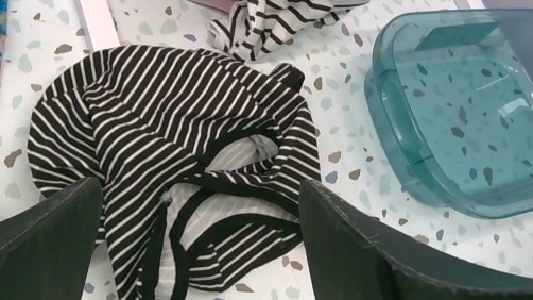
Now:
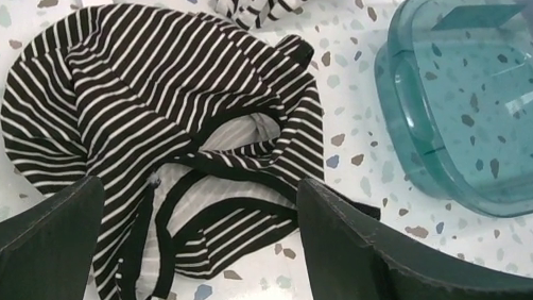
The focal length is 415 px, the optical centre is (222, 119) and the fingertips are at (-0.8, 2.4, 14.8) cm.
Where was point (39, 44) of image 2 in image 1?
[58, 85]
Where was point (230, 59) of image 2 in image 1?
[228, 87]
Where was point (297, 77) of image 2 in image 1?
[290, 99]
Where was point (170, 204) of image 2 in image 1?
[182, 221]
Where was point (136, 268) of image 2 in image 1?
[154, 276]
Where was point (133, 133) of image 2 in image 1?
[145, 158]
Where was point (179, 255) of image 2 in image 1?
[193, 269]
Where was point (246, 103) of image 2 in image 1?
[245, 126]
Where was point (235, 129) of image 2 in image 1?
[237, 150]
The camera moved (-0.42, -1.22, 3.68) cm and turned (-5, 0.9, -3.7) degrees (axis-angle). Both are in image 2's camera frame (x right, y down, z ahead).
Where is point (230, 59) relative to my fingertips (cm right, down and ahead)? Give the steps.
Match in image 1: (228, 87)
Lens distortion: small
Corrected for the turn = (228, 87) rotated by (5, -0.9, 3.7) degrees = (225, 51)
Parallax in y = 51 - 59 = -8 px, too small to triangulate
Depth ≈ 33.3 cm
Right of the camera = (x - centre x) × depth / focal length = (230 - 222) × 33.3 / 415 = 0.6 cm
Down from the camera = (y - centre y) × depth / focal length = (59 - 119) × 33.3 / 415 = -4.8 cm
From the fingertips = (right, down, depth) - fingertips = (0.6, -4.8, 33.3) - (-0.8, 2.4, 14.8) = (1.4, -7.2, 18.5) cm
If I closed now, would that point be between the fingertips? no
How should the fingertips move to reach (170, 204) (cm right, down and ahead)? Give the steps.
Match in image 1: (182, 221)
Lens distortion: small
Corrected for the turn = (182, 221) rotated by (5, -0.9, 3.7) degrees = (171, 181)
Parallax in y = 181 - 204 = -23 px
Pixels from centre = 181 - 119 = 62 px
Depth = (focal length × move down - pixels from centre × move ahead) / parallax = (415 × (-1.22) - 62 × 3.68) / (-23) = (-506.3 - 228.16) / (-23) = -734.46 / (-23) = 31.9 cm
Right of the camera = (x - centre x) × depth / focal length = (170 - 222) × 31.9 / 415 = -4.0 cm
Down from the camera = (y - centre y) × depth / focal length = (204 - 119) × 31.9 / 415 = 6.5 cm
From the fingertips = (right, down, depth) - fingertips = (-4.0, 6.5, 31.9) - (-0.8, 2.4, 14.8) = (-3.2, 4.1, 17.1) cm
If I closed now, would that point be between the fingertips? no
